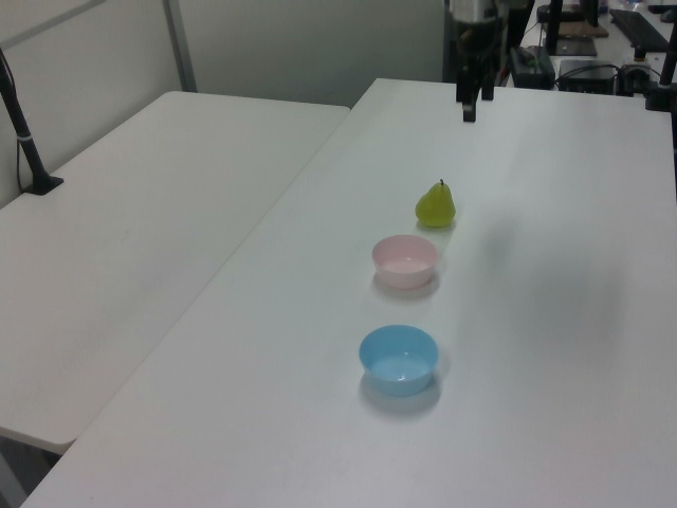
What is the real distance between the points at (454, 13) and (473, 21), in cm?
4.0
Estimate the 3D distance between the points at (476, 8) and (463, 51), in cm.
7.7
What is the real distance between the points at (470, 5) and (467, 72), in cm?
10.2
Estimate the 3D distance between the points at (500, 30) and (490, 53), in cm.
4.0
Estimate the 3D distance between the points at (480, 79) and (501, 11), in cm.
11.4
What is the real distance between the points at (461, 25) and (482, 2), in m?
0.067
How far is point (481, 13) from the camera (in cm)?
101.7
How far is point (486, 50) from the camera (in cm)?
105.9
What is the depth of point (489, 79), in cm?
116.6
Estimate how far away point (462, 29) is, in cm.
105.6
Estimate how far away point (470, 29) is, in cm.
105.1
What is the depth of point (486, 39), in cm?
104.9
